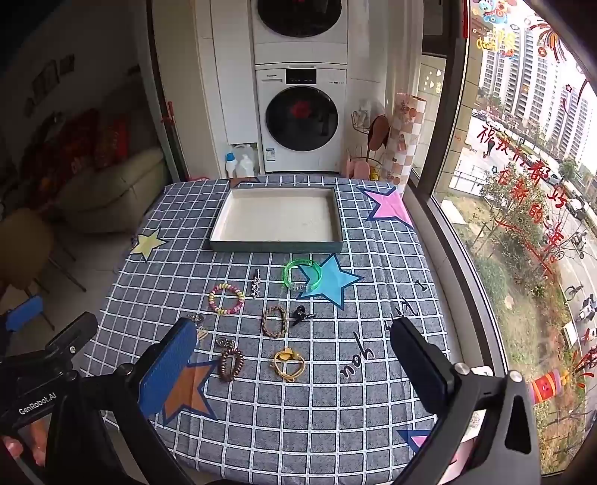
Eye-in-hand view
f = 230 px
Prompt: What's the difference between how far the surface at [384, 169] is and how far the surface at [238, 406] is from the camera?
Options: 90.7 cm | 18.8 cm | 53.7 cm | 31.8 cm
Response: 90.7 cm

Prompt: Depth check: is the surface at [283, 298] in front of the surface at [396, 430] from the camera's point of view?
Options: No | Yes
Response: No

Prompt: For this photo, is the surface at [170, 106] or the surface at [415, 158] closer to the camera?
Options: the surface at [170, 106] | the surface at [415, 158]
Response: the surface at [170, 106]

Prompt: how far between the surface at [283, 298] and the surface at [238, 406]
Options: 21.4 cm | 40.0 cm | 11.4 cm
Response: 21.4 cm

